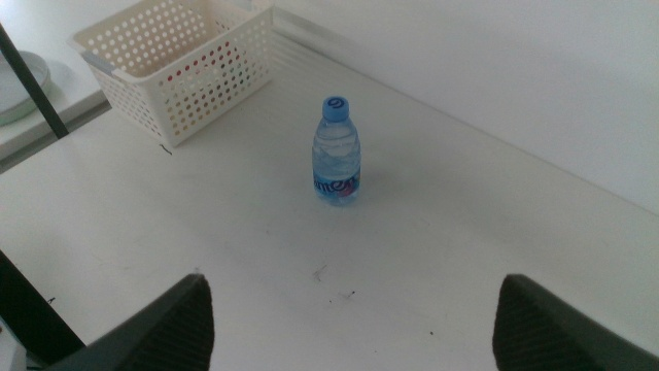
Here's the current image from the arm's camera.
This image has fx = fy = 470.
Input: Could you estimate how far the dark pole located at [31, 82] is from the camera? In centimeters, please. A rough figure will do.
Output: Looks like 67 centimeters.
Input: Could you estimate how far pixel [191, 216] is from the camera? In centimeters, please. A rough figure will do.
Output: Looks like 66 centimeters.
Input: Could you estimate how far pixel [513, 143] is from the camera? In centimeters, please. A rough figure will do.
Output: Looks like 75 centimeters.
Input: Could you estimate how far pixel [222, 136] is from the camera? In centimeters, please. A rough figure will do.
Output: Looks like 76 centimeters.
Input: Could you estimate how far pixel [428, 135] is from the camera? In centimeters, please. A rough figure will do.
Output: Looks like 77 centimeters.
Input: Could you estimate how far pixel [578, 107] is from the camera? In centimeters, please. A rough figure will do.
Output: Looks like 63 centimeters.
